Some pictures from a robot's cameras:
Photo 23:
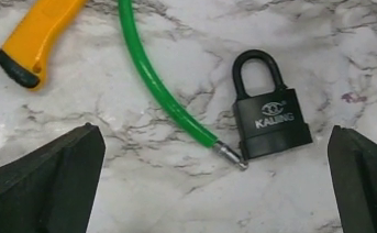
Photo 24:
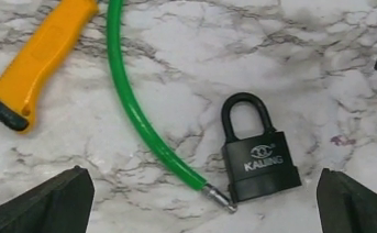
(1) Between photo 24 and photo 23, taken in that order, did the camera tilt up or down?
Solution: down
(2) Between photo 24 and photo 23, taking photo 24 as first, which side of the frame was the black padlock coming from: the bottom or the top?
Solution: the bottom
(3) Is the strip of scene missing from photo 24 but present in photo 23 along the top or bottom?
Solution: bottom
